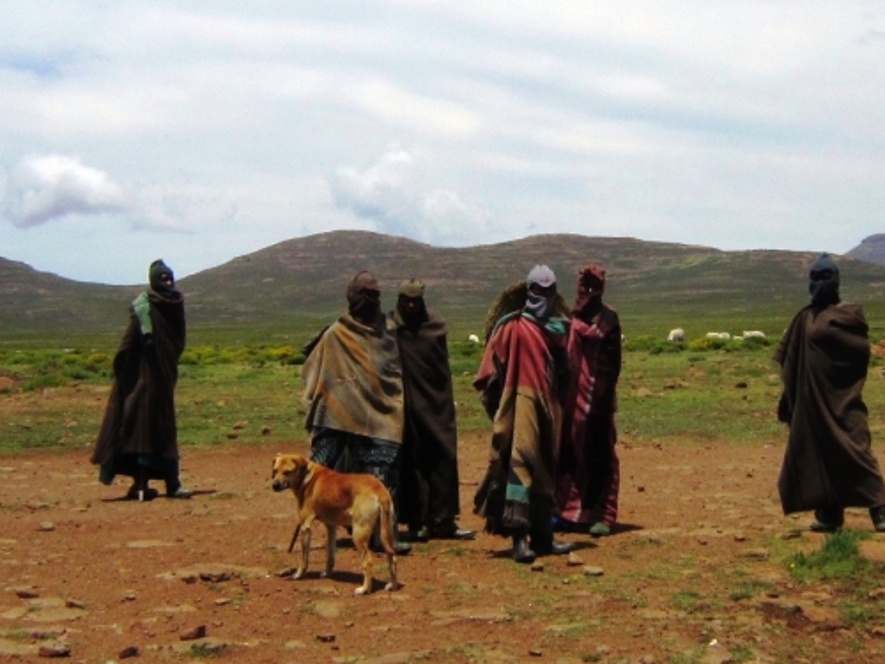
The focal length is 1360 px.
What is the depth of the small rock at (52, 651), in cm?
743.4
